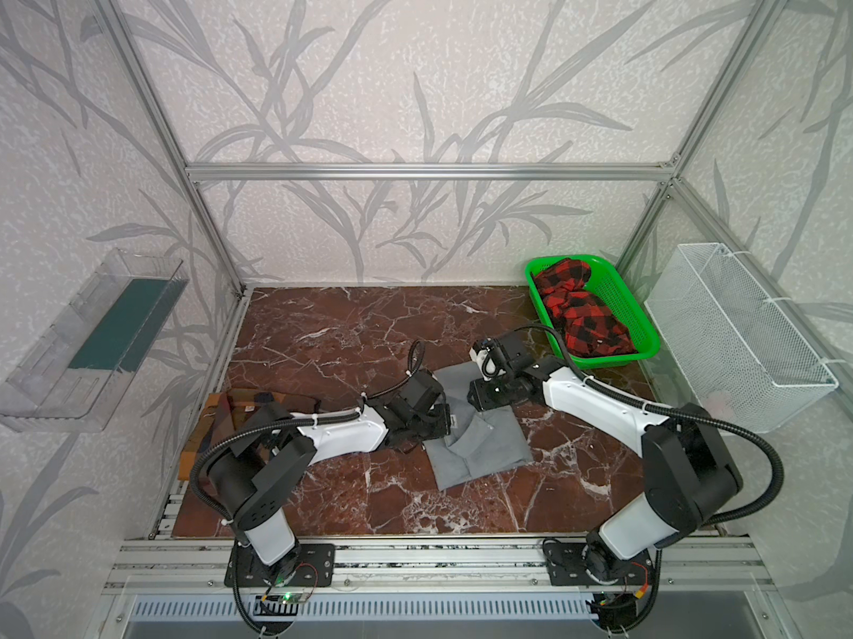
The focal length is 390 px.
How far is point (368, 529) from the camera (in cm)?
80.4
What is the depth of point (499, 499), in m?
0.837
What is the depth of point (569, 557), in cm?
76.0
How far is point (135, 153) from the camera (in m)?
0.826
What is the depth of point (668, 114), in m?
0.888
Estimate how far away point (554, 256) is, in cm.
120.5
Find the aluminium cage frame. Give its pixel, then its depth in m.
(196, 173), 0.962 m
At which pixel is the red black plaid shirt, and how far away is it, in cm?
(586, 326), 106.2 cm
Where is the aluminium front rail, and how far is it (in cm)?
(361, 565), 76.7 cm
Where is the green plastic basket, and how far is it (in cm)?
(606, 283), 117.7 cm
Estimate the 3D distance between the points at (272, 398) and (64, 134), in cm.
63.0
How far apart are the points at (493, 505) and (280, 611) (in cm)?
46.0
